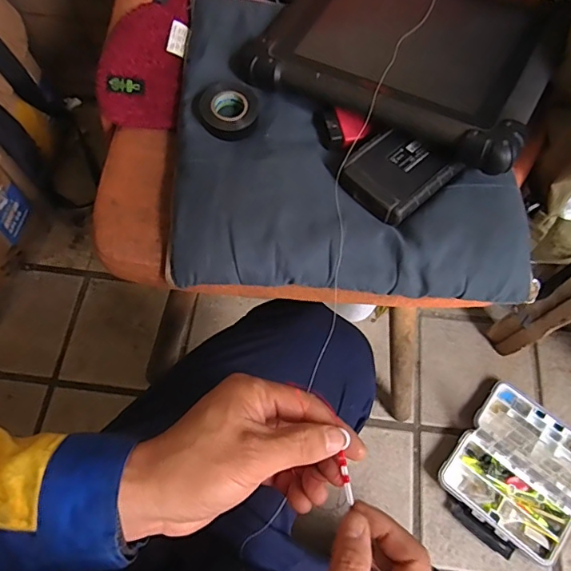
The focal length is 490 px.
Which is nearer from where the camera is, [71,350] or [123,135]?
[123,135]

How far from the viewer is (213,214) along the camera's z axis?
46.8 cm

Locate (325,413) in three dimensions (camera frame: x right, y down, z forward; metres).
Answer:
(0.027, 0.087, 0.331)

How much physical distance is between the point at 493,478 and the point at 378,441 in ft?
0.60

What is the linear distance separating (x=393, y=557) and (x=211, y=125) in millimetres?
425

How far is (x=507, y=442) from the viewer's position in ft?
2.56

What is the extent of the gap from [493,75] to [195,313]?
622 millimetres

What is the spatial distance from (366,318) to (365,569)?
0.63m

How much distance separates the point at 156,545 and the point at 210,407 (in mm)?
195

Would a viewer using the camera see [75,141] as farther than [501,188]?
Yes

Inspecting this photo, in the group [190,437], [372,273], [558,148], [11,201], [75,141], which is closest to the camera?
[190,437]

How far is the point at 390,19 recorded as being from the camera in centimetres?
51.4

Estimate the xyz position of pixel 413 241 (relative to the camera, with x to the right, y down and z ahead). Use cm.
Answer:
(12.3, -4.2, 46.7)

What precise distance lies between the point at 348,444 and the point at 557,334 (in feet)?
2.47

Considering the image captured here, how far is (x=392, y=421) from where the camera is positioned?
2.715ft

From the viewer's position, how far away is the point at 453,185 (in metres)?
0.49

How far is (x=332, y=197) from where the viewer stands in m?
0.48

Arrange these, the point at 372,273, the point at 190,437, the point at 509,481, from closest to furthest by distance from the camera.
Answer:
the point at 190,437
the point at 372,273
the point at 509,481

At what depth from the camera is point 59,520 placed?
0.28 m

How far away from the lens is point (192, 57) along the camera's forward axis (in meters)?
0.54

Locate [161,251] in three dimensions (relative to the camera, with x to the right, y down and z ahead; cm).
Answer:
(-12.6, -3.4, 49.1)

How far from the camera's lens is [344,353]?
50.5 centimetres

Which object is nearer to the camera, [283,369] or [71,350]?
[283,369]
